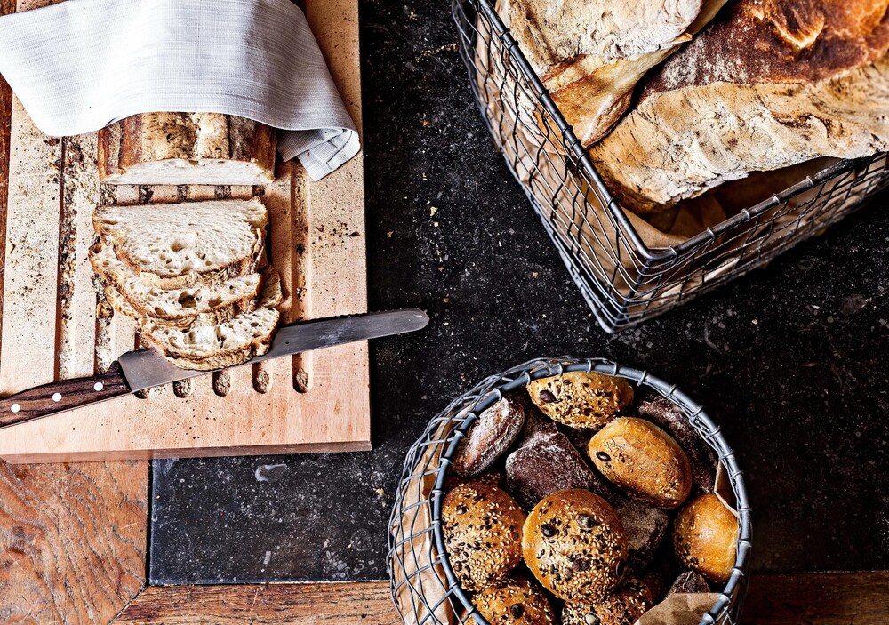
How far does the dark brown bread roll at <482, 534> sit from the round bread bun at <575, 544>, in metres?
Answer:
Approximately 0.066 m.
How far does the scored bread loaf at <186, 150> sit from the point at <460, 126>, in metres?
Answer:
Approximately 0.244 m.
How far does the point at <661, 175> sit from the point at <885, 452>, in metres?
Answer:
Approximately 0.324 m.
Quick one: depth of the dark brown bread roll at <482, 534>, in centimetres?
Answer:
About 64.5 cm from the camera.
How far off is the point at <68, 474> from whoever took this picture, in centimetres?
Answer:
82.0 cm, roughly.
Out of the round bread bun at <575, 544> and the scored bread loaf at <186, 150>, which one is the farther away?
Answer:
The scored bread loaf, I'd say.
